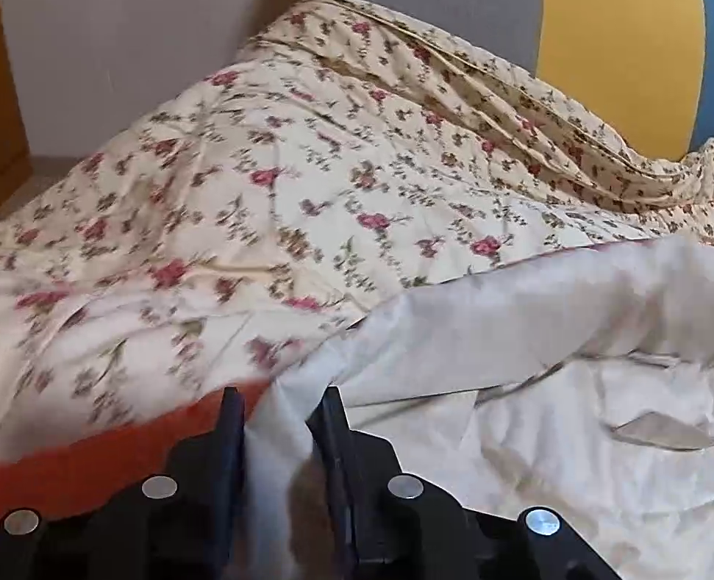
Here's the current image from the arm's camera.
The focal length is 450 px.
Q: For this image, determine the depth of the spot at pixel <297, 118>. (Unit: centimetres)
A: 42.9 centimetres
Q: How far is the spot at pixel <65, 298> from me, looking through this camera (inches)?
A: 8.1 inches
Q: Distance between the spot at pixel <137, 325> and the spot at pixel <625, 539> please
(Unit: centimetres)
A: 23.5 centimetres
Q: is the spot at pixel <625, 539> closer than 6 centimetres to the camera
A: no
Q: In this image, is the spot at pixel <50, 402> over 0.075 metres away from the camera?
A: yes
